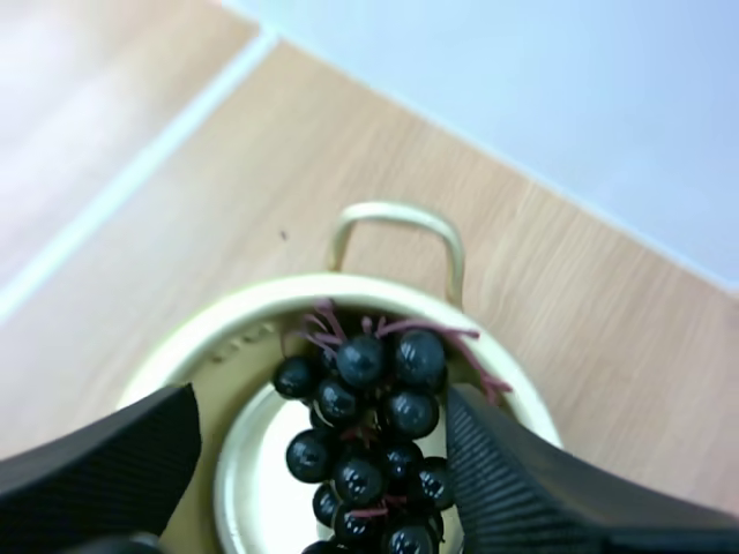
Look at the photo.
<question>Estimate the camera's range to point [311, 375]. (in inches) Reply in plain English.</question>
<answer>Approximately 7.5 inches.</answer>
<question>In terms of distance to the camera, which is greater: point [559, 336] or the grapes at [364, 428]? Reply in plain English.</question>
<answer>Farther: point [559, 336]</answer>
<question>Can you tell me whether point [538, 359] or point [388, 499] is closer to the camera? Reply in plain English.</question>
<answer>Point [388, 499] is nearer the lens.</answer>
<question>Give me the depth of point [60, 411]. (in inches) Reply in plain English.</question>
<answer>9.2 inches from the camera.</answer>
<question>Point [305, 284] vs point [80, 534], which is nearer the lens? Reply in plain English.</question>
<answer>I'd say point [80, 534].</answer>
